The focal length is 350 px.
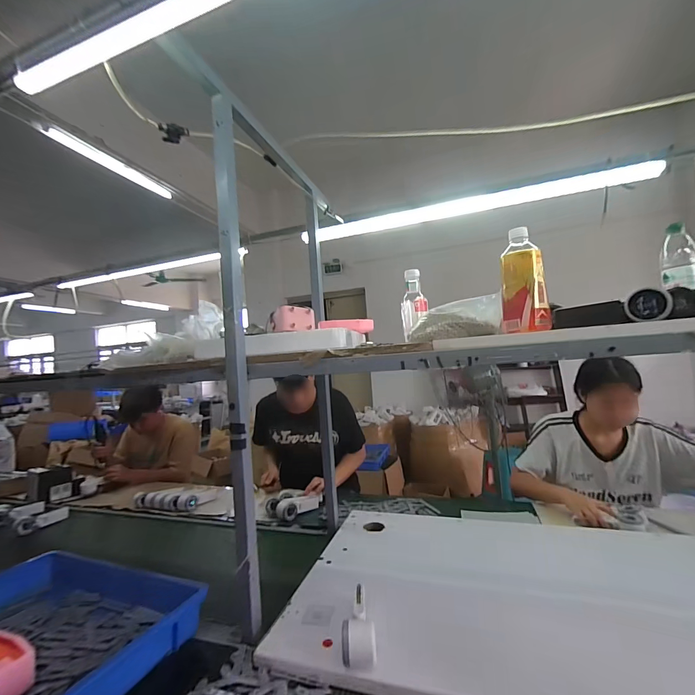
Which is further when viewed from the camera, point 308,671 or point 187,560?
point 187,560

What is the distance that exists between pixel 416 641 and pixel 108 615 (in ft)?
2.189

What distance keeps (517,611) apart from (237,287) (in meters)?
0.825

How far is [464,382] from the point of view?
1.774m

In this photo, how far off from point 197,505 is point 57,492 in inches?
37.70

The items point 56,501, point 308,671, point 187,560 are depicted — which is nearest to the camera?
point 308,671

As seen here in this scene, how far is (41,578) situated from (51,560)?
4.2 centimetres

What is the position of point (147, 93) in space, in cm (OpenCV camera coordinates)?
(-37.0, -46.9, 64.1)

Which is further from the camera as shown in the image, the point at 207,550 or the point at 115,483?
the point at 115,483

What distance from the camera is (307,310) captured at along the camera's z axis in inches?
31.78

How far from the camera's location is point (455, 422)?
2.804 meters

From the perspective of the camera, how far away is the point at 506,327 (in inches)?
23.71

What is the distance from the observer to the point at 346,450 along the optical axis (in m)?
1.477

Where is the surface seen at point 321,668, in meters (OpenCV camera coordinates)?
(-0.042, 0.527, 0.570)

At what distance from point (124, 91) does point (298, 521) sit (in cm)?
119.3

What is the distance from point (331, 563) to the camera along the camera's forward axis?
83.1 cm

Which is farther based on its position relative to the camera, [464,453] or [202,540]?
[464,453]

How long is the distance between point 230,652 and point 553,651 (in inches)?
22.00

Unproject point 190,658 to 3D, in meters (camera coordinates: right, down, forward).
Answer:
(-0.285, 0.565, 0.631)

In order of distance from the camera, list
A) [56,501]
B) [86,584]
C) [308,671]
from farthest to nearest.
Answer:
[56,501]
[86,584]
[308,671]

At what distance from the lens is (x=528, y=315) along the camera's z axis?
569 millimetres

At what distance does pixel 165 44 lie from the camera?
0.607m

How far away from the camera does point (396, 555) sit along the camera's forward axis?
2.821ft
